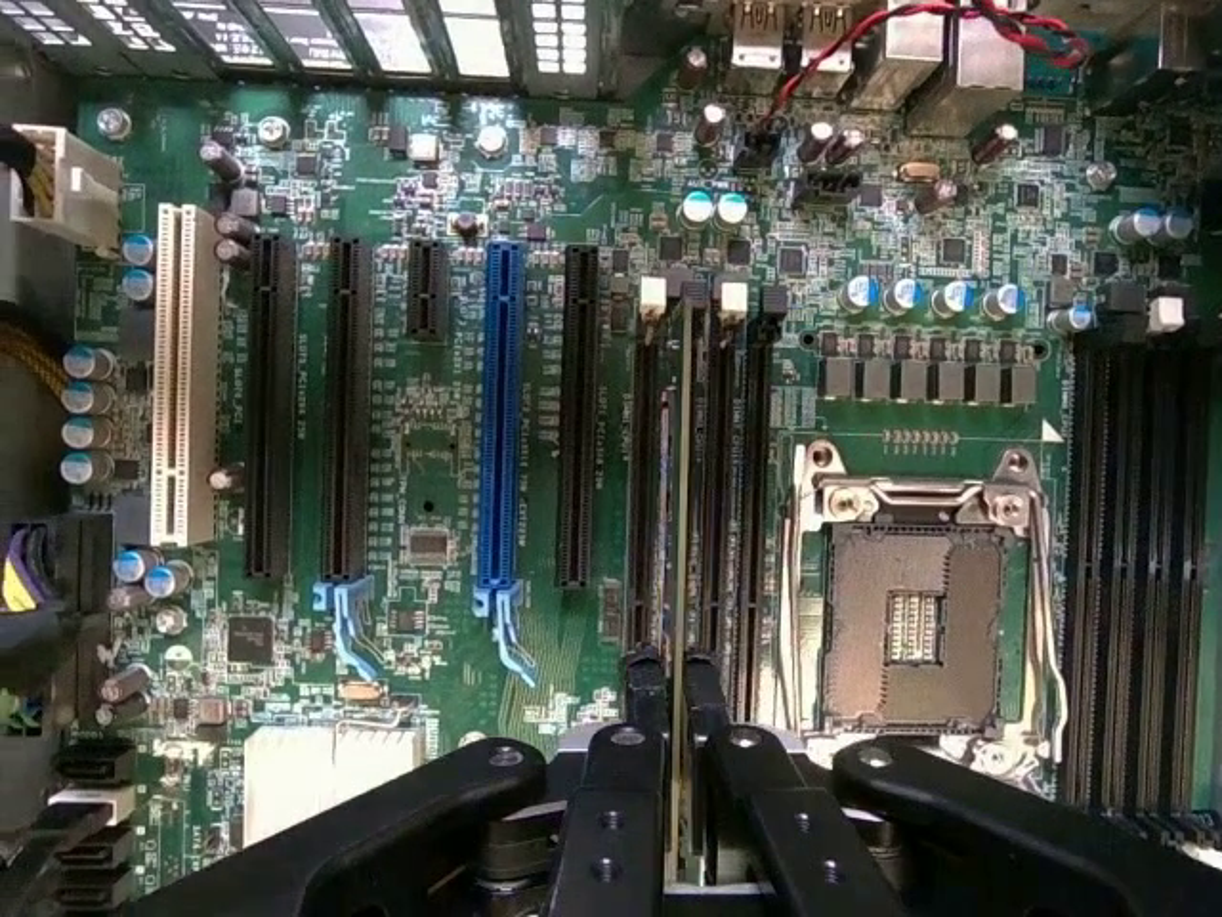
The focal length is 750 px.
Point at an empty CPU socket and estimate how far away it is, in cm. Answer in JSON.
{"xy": [917, 612], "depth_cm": 20.9}
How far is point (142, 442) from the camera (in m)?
0.201
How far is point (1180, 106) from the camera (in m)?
0.213
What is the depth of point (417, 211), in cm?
20.4
